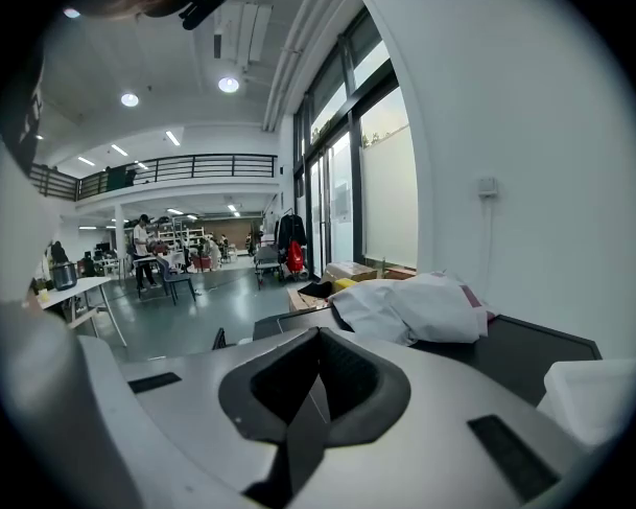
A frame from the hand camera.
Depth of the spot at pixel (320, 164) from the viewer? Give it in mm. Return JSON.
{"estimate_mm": 2434}
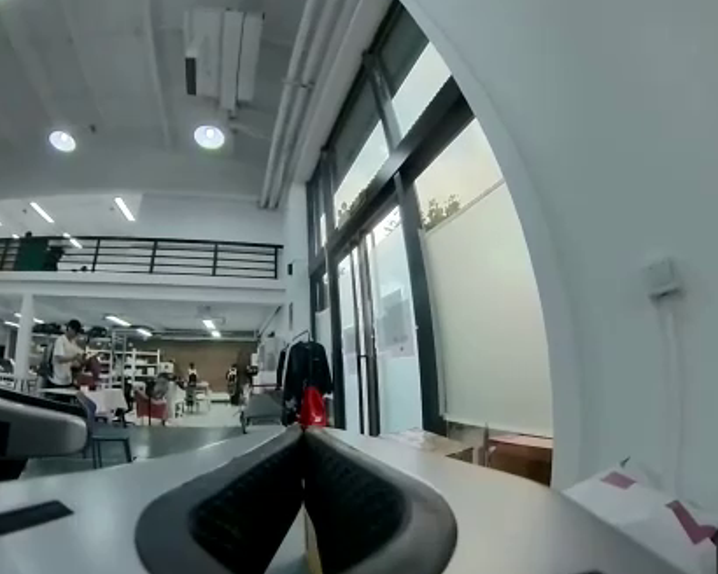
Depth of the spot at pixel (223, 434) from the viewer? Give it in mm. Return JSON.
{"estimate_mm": 3392}
